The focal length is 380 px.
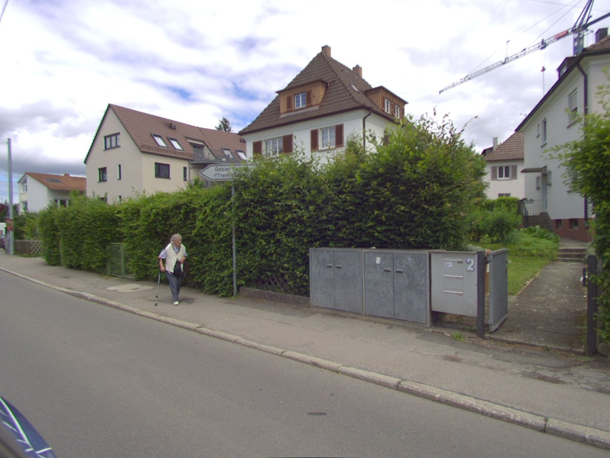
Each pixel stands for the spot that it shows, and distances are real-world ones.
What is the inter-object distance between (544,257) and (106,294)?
44.0 feet

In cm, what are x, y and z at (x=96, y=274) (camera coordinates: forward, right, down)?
(1474, -794, 170)

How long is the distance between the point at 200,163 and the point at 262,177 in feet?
101

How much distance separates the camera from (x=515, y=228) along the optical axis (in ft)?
45.4

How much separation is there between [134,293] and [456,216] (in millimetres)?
7966

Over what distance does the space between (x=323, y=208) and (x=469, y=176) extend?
2.66m

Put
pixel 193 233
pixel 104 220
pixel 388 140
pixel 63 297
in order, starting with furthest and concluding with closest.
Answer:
pixel 104 220
pixel 63 297
pixel 193 233
pixel 388 140

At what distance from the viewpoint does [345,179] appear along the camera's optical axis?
749 cm

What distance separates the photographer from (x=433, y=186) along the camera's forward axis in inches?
237

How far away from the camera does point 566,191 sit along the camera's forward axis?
17.2 metres

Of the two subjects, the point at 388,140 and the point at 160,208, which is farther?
the point at 160,208

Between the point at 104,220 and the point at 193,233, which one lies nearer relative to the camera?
the point at 193,233

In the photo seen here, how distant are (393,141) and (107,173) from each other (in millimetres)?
35644

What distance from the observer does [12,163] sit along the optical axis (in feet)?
95.9

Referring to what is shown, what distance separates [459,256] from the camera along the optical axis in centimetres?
524

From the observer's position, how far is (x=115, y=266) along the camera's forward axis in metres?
14.3

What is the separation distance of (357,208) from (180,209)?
5.03 m

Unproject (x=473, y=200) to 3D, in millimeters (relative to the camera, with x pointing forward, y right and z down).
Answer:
(6557, 2939, -491)

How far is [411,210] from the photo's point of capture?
20.7ft

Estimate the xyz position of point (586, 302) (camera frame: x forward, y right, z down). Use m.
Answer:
(6.66, 5.01, 1.27)

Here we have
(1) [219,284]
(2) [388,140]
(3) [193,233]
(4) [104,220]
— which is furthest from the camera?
(4) [104,220]

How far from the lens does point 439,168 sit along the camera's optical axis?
5.99m

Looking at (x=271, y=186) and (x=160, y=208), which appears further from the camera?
(x=160, y=208)
